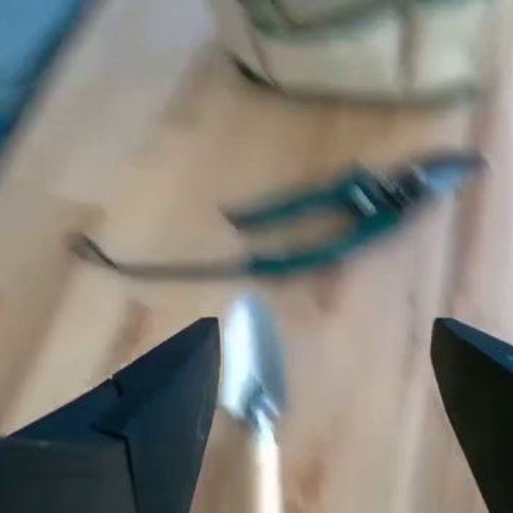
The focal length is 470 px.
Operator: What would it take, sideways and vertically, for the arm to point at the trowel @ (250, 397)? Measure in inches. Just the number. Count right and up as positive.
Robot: -1.3, -4.0
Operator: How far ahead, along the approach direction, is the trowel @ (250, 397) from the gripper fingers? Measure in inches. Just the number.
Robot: 4.3
